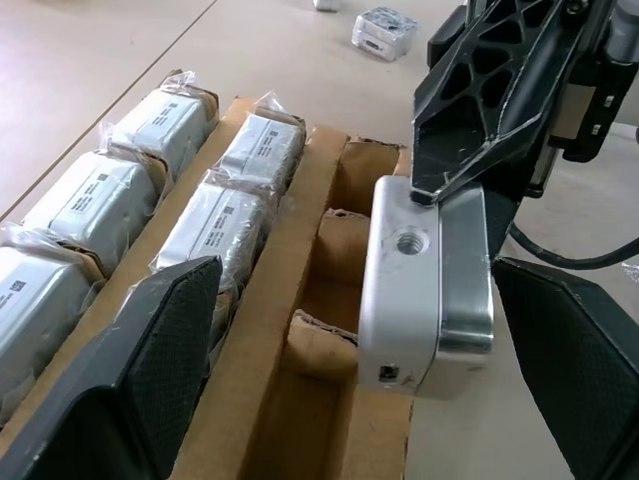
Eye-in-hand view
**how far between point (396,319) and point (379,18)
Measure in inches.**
12.3 inches

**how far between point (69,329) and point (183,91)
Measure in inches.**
4.4 inches

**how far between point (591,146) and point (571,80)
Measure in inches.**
1.0 inches

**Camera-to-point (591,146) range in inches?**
4.8 inches

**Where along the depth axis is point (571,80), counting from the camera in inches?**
4.4 inches

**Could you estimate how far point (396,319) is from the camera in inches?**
2.9 inches

